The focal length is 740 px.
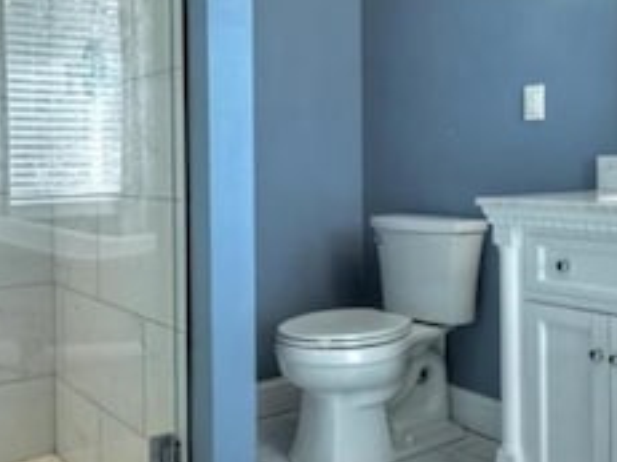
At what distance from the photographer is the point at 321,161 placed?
2876 mm

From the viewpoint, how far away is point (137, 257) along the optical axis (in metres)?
1.81

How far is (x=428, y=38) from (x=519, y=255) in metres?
1.10

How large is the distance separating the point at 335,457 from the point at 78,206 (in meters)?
1.06

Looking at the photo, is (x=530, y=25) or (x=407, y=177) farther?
(x=407, y=177)

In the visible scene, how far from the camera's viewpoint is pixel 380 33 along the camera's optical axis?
285cm

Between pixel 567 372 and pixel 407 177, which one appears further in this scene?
pixel 407 177

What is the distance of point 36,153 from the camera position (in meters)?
2.07

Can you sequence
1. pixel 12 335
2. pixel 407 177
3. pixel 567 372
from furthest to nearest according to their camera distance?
pixel 407 177 > pixel 12 335 > pixel 567 372

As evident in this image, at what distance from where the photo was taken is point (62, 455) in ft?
7.23

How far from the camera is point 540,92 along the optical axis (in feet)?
7.73

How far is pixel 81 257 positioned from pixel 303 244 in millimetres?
991

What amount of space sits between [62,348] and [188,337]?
2.48 feet

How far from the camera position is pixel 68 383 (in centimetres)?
217

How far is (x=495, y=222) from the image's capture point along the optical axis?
1.90 metres

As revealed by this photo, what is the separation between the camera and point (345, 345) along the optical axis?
216 centimetres

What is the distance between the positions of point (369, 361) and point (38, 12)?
139cm

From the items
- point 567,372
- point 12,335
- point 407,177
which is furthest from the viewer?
point 407,177

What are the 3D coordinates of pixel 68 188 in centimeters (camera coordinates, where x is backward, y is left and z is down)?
(-206, 70, -13)

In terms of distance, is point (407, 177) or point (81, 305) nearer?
point (81, 305)

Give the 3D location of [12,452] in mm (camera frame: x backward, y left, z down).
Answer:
(-2210, 895, 652)

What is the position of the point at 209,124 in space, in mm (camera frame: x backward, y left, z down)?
(-1527, 214, -230)

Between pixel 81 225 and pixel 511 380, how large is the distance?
3.98 ft
